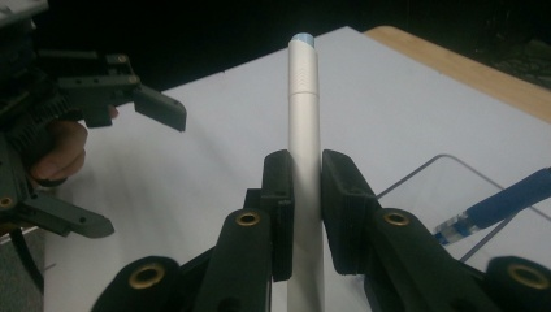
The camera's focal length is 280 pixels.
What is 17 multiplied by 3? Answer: 51
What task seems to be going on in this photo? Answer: A gripper seems to be handling a white pen or marker over a white table.
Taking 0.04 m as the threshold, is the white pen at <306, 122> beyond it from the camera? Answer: yes
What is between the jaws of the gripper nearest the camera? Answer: A white pen or marker
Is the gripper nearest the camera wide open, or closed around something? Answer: Closed around something
